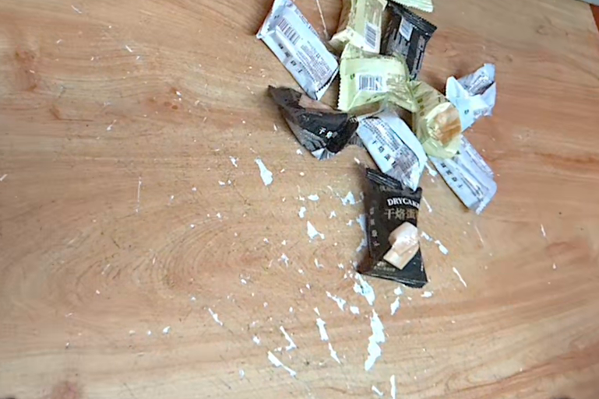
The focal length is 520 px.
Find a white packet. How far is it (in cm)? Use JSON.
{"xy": [287, 33], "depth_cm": 40.2}
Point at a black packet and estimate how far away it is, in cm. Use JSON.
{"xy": [391, 198], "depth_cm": 39.4}
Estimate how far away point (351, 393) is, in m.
0.347
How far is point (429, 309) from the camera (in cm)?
41.1
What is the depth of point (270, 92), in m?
0.389
